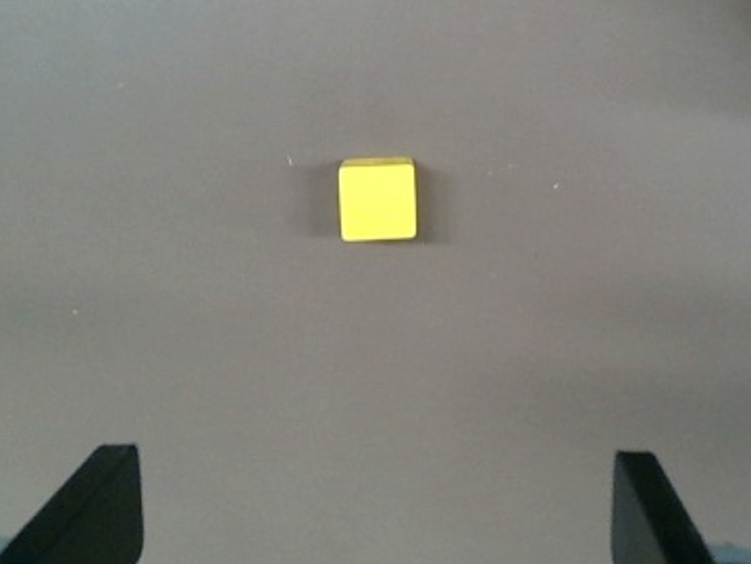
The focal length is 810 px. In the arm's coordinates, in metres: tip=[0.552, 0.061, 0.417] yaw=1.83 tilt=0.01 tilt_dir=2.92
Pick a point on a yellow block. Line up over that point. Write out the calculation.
Yellow block: at (379, 211)
Where the gripper would land: (412, 211)
Offset right in the picture ≈ -0.022 m
Offset up in the picture ≈ 0.000 m
Picture right, in the arm's axes = (cos(yaw), sin(yaw)) = (cos(1.83), sin(1.83)) = (-0.256, 0.967)
Picture up, in the arm's axes = (-sin(yaw), cos(yaw)) = (-0.967, -0.256)
Move = offset right · picture right + offset up · picture up = -0.022 · (-0.256, 0.967) + 0.000 · (-0.967, -0.256) = (0.006, -0.021) m
Target = tip + move = (0.552, 0.061) + (0.006, -0.021) = (0.558, 0.040) m
Length of the move = √(0.006² + (-0.021)²) = 0.022 m
Lined up already (within 0.02 m)? 0.022 ≥ 0.02, so no
